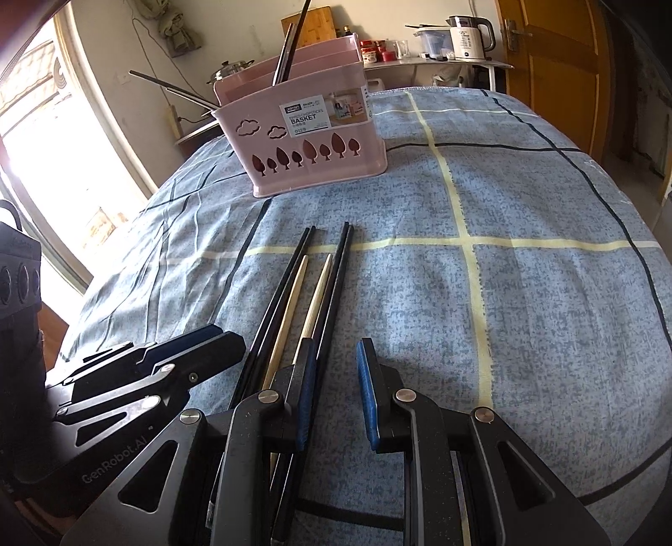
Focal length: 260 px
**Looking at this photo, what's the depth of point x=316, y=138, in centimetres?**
Roughly 20.9 cm from the viewpoint.

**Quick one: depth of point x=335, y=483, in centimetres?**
Approximately 8.9 cm.

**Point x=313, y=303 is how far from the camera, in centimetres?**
Close to 15.2 cm.

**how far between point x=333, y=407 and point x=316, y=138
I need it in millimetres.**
They're about 213 mm apart.

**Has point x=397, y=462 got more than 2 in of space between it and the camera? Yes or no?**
yes

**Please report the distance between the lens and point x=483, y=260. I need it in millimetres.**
It's about 136 mm away.

